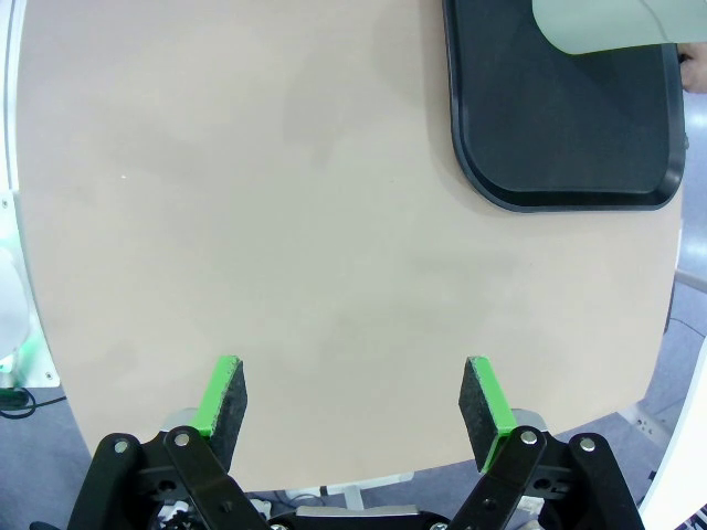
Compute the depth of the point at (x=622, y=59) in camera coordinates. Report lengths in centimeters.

Around 26.0cm.

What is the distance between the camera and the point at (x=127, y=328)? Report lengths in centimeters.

Around 26.9cm.

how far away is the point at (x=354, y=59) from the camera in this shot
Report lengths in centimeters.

Around 24.3cm.

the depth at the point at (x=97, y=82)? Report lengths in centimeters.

Around 21.8cm.

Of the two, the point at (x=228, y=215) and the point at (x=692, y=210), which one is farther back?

The point at (x=692, y=210).

